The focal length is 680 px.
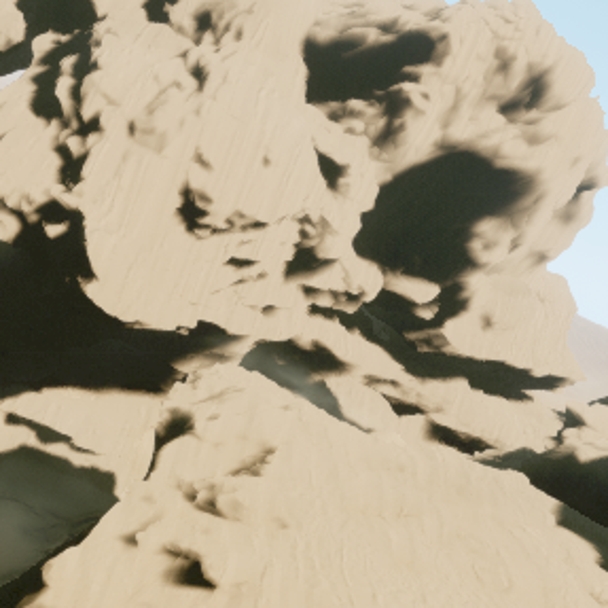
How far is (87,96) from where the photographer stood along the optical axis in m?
61.0

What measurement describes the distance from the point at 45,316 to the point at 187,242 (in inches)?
536

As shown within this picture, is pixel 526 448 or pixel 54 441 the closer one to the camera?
pixel 54 441

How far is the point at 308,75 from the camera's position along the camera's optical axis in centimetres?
7559

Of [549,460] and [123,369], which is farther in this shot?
[123,369]

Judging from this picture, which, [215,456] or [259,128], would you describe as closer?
[215,456]

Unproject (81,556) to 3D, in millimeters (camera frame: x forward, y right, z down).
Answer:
(27127, -9571, 10765)

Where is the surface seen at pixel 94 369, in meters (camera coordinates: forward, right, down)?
(67.06, -21.02, 6.84)

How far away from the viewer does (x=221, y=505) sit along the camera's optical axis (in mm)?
31087

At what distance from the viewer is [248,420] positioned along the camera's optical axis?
38097 mm

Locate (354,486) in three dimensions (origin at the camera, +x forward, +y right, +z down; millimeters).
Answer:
(34255, 2616, 9575)

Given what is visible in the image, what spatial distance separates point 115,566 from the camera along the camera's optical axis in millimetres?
26919

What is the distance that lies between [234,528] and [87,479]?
116ft

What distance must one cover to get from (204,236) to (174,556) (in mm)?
37880

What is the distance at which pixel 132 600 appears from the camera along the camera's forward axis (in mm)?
25250

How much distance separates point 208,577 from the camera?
25967mm

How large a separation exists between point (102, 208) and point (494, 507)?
121 feet

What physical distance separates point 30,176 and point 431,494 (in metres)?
41.1

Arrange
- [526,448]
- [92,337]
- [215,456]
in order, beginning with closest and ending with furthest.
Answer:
[215,456], [92,337], [526,448]

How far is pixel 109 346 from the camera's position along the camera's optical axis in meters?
67.2

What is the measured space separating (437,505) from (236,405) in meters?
13.4

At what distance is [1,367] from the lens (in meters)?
59.3

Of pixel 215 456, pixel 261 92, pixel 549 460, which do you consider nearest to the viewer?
pixel 215 456
